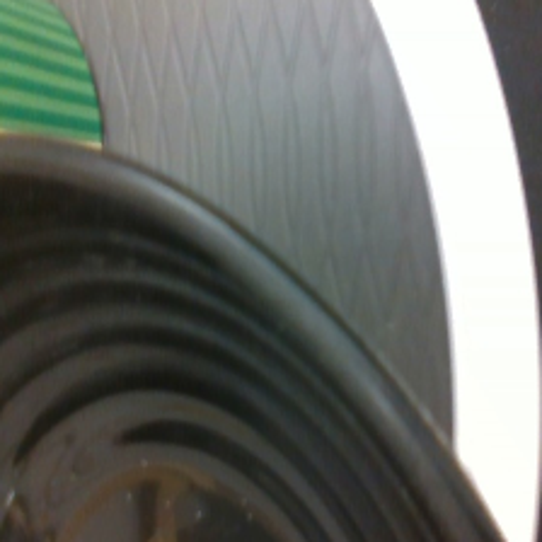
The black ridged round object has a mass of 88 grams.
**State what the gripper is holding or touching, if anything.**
No gripper contact is visible

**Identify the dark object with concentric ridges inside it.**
It looks like a round black bowl or similar container with a ridged inside.

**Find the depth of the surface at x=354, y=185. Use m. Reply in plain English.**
It's roughly 0.153 meters from the lens.

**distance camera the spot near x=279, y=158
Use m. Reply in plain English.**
The spot near x=279, y=158 sits about 0.159 meters away.

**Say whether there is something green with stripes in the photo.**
Yes, at the top left

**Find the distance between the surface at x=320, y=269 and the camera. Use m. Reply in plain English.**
It's 0.158 meters away.

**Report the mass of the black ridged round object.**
Its mass is 88 grams.

